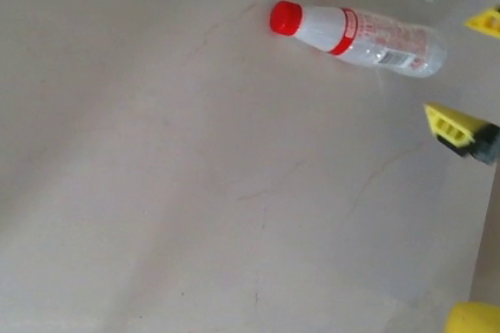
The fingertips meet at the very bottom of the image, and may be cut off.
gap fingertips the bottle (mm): 411
